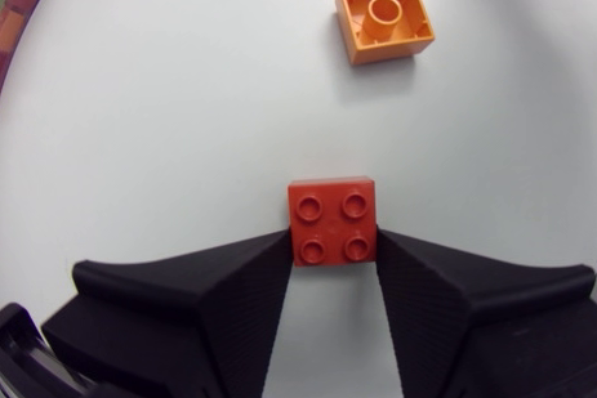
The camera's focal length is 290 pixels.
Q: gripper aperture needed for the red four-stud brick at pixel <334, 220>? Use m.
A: ~0.032 m
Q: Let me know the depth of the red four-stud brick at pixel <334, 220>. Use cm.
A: ~10.5 cm
